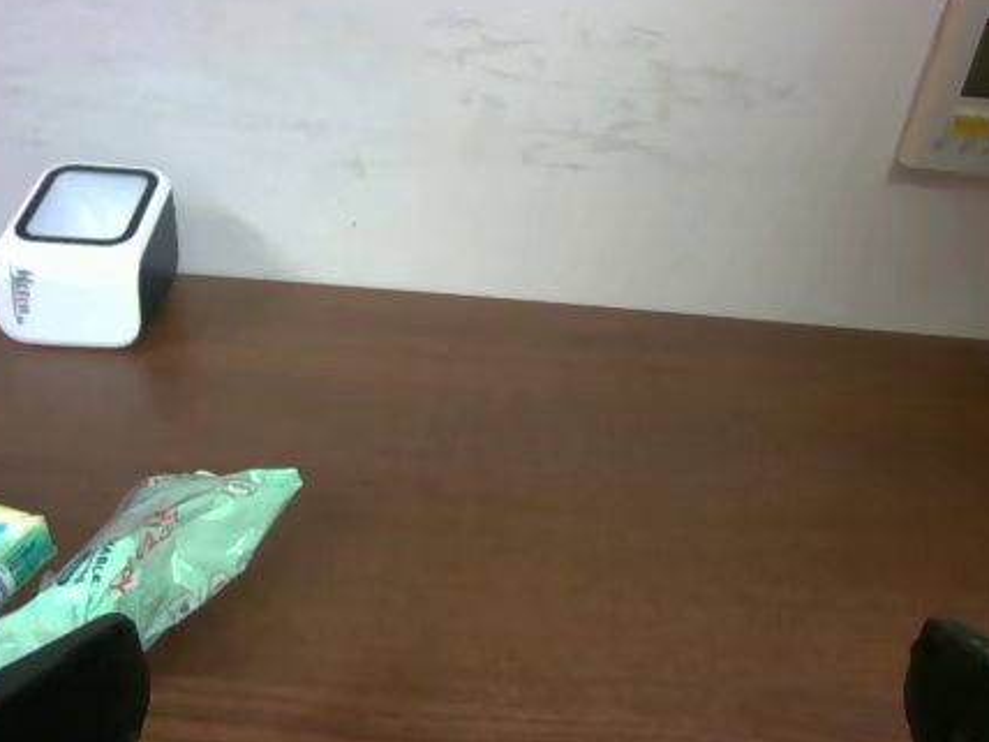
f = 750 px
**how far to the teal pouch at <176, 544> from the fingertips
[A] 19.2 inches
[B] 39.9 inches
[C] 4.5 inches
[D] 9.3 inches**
D

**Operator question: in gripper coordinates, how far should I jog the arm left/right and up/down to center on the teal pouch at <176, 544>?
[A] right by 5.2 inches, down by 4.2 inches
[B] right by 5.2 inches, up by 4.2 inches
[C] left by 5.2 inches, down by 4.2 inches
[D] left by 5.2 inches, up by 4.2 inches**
C

